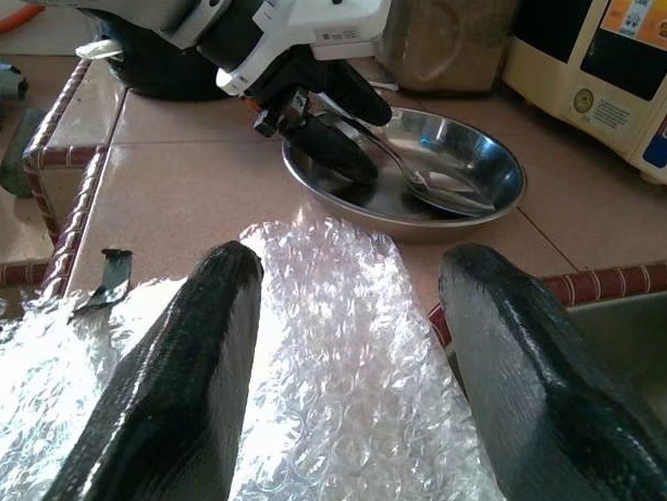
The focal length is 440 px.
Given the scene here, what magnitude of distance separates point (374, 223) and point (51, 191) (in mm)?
276

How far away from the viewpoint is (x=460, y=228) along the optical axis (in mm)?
254

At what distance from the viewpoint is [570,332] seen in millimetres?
65

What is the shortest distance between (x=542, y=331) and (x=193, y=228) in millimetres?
247

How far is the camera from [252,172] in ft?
1.097

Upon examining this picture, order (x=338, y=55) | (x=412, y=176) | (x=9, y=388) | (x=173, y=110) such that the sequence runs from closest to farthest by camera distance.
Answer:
(x=9, y=388) → (x=338, y=55) → (x=412, y=176) → (x=173, y=110)

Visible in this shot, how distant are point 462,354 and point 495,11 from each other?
1.351 feet

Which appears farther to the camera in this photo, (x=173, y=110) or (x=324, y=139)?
(x=173, y=110)

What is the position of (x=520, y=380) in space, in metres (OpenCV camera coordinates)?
(0.028, 0.019, 0.065)

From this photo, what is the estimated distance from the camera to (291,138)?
287mm

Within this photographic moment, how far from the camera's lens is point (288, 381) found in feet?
0.505

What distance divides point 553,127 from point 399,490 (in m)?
0.418

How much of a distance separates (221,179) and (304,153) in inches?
2.74

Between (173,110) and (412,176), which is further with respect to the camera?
(173,110)

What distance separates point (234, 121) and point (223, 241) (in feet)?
0.597

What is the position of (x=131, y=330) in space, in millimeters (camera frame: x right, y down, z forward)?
(-87, 34, 184)

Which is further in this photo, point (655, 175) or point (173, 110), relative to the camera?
point (173, 110)

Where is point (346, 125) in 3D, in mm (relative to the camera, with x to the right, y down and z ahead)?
(9, -93, 320)

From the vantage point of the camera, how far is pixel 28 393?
0.532ft

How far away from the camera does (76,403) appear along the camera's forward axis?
155 mm

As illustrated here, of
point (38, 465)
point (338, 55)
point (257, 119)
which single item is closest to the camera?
point (38, 465)

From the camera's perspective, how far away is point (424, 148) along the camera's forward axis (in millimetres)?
359

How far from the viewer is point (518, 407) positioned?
0.216ft
